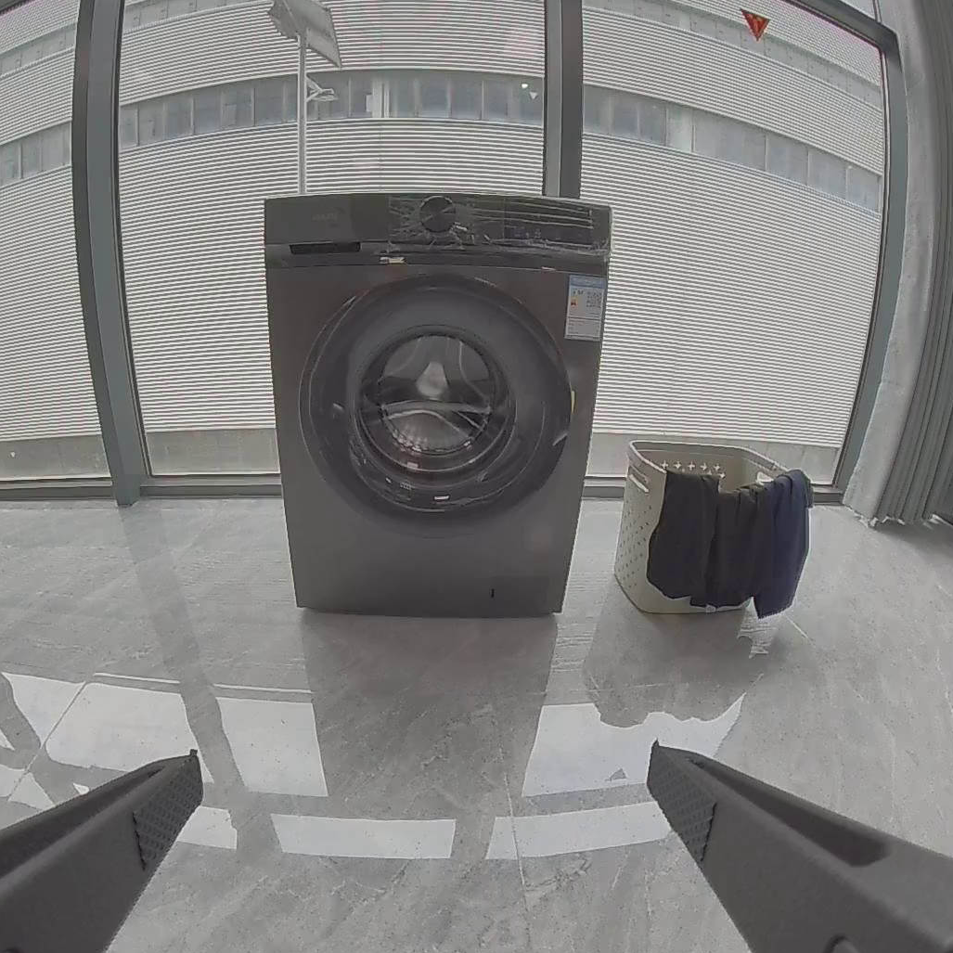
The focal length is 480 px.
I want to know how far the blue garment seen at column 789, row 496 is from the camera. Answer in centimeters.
around 87.3 cm
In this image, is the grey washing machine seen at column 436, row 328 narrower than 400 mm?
no
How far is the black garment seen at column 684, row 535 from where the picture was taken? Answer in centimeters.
around 89.7 cm
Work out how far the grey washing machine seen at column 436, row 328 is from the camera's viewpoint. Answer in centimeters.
around 79.1 cm
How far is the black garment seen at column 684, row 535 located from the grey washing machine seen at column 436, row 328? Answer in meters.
around 0.631 m
